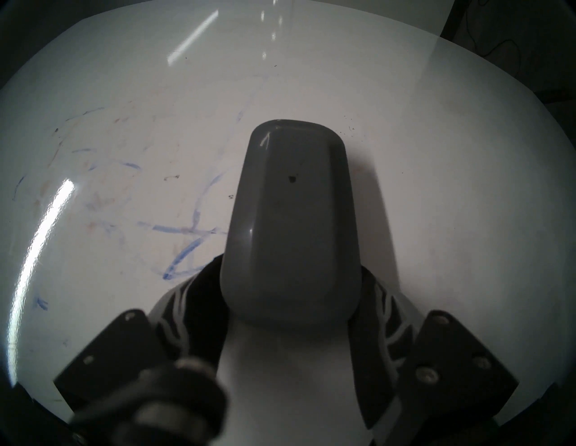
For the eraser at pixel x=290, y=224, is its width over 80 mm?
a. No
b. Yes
a
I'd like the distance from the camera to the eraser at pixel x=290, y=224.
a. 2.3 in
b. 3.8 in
b
